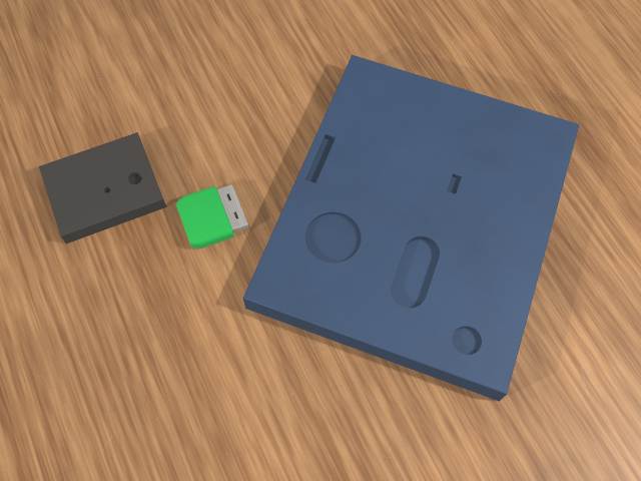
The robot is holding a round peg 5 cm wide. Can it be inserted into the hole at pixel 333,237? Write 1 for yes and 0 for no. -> 0
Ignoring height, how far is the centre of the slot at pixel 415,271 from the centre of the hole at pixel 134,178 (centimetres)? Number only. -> 19
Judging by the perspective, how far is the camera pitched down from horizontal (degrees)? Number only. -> 65
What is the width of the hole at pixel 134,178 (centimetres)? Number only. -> 1
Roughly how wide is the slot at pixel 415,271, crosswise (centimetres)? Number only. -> 2
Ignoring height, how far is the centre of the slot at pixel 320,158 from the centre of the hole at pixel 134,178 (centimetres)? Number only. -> 12
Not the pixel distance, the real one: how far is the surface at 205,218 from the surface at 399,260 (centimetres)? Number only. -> 12
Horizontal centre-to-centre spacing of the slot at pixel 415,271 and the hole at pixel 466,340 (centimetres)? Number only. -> 5
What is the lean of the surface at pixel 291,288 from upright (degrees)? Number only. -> 90
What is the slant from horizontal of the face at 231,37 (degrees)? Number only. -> 0
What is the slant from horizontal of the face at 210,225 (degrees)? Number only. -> 0
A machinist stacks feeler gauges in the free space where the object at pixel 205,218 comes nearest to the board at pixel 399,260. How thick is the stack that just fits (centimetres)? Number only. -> 2
